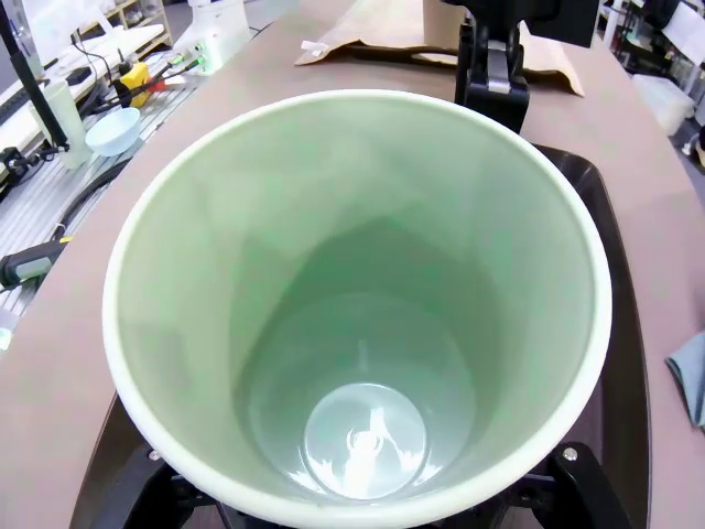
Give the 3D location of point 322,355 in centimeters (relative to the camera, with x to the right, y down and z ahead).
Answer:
(-1.5, 3.4, 16.4)

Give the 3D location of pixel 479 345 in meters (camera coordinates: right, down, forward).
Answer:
(0.043, 0.025, 0.134)

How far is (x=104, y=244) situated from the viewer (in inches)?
11.43

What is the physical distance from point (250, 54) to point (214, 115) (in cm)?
17.0

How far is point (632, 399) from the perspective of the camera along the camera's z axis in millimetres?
176

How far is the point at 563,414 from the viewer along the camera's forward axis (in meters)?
0.060

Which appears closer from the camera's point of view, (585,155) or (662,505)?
(662,505)

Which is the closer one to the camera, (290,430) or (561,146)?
(290,430)

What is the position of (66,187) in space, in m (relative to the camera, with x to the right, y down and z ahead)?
(-0.527, -0.156, 0.579)

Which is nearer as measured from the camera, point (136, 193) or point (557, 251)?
point (557, 251)

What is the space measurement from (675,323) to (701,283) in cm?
6.0

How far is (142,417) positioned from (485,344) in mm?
108

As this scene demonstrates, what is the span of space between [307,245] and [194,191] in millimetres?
46

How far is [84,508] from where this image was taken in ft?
0.483

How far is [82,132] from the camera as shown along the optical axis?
1.904ft

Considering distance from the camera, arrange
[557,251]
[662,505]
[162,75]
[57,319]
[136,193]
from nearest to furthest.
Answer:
[557,251] → [662,505] → [57,319] → [136,193] → [162,75]

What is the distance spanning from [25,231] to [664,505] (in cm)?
86.1

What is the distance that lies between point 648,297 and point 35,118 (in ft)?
2.820

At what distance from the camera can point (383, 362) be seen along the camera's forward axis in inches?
6.62

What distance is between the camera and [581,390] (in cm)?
6.3

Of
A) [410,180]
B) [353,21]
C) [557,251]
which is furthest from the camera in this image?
[353,21]

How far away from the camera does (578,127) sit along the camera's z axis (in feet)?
1.181

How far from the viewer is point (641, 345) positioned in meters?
0.186
